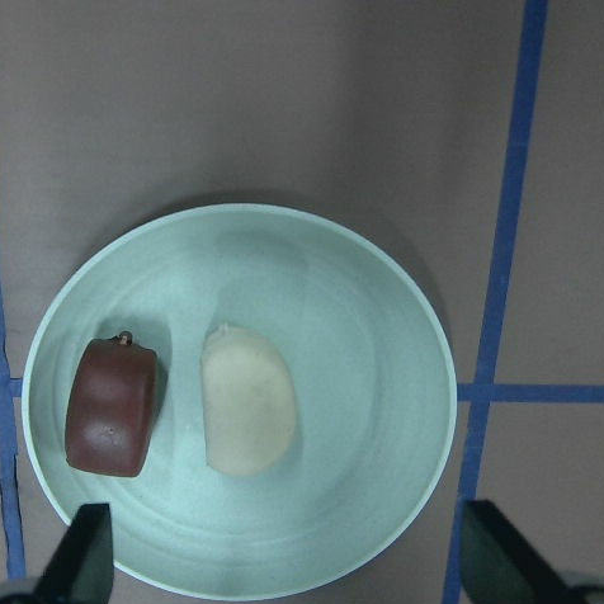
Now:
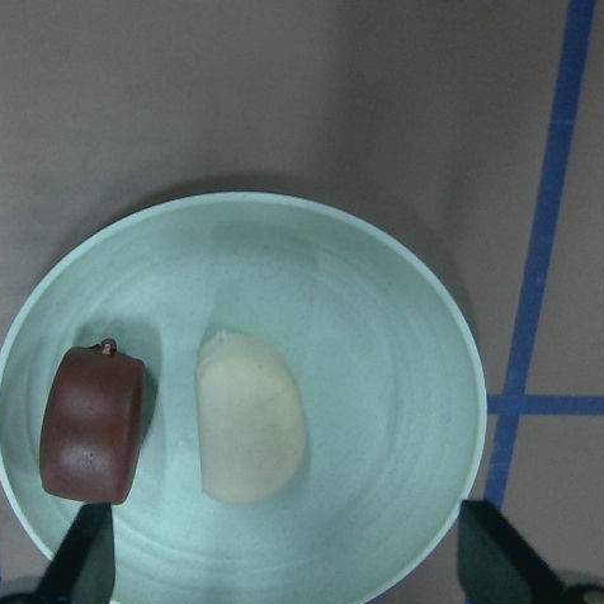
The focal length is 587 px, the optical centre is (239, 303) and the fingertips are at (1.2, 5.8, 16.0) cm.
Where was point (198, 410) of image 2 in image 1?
[203, 393]
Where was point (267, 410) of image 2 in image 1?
[262, 391]
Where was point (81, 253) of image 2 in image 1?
[103, 256]
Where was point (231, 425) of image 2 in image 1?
[231, 405]
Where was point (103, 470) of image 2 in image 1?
[121, 443]
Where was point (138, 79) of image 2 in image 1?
[156, 108]
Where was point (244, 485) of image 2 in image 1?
[243, 457]
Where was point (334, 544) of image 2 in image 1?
[325, 520]
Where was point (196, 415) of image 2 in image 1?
[201, 399]
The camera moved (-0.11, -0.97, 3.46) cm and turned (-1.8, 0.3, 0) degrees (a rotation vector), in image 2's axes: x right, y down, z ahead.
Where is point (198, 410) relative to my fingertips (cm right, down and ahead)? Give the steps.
Match in image 1: (203, 393)
Lens distortion: small
Without the rotation = (203, 393) rotated by (1.8, -0.3, 0) degrees = (200, 374)
Disparity in y = 374 - 410 = -36 px
Pixels from centre = 374 - 303 = 71 px
Depth = (focal length * move down - pixels from centre * move ahead) / disparity = (587 * (-0.97) - 71 * 3.46) / (-36) = (-569.39 - 245.66) / (-36) = -815.05 / (-36) = 22.6 cm
Right of the camera = (x - centre x) * depth / focal length = (198 - 239) * 22.6 / 587 = -1.6 cm
Down from the camera = (y - centre y) * depth / focal length = (410 - 303) * 22.6 / 587 = 4.1 cm
Offset = (right, down, depth) - fingertips = (-1.6, 4.1, 22.6) - (1.2, 5.8, 16.0) = (-2.8, -1.7, 6.6) cm
Would closing now pinch that exact spot? no
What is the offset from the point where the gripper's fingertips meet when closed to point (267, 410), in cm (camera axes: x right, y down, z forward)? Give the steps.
Match in image 1: (262, 391)
Lens distortion: small
Without the rotation = (262, 391) rotated by (1.8, -0.3, 0) degrees = (259, 372)
Disparity in y = 372 - 410 = -38 px
Pixels from centre = 372 - 303 = 69 px
Depth = (focal length * move down - pixels from centre * move ahead) / disparity = (587 * (-0.97) - 69 * 3.46) / (-38) = (-569.39 - 238.74) / (-38) = -808.13 / (-38) = 21.3 cm
Right of the camera = (x - centre x) * depth / focal length = (267 - 239) * 21.3 / 587 = 1.0 cm
Down from the camera = (y - centre y) * depth / focal length = (410 - 303) * 21.3 / 587 = 3.9 cm
Offset = (right, down, depth) - fingertips = (1.0, 3.9, 21.3) - (1.2, 5.8, 16.0) = (-0.2, -1.9, 5.3) cm
Would closing now pinch that exact spot? no
